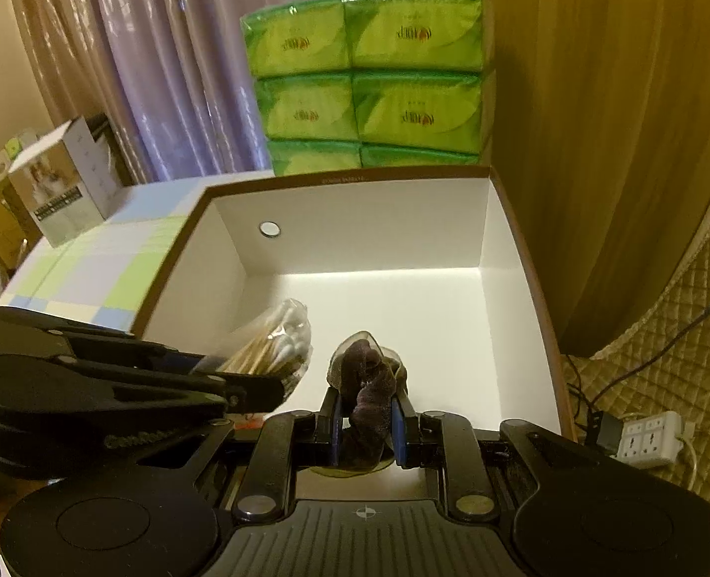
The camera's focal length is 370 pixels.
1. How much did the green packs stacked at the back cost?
Can't tell from the photo.
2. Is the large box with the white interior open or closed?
It is open at the top.
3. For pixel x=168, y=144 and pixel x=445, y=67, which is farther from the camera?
Pixel x=168, y=144
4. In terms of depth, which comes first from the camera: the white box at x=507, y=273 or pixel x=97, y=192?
The white box at x=507, y=273
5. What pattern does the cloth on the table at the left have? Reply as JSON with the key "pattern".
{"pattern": "checked"}
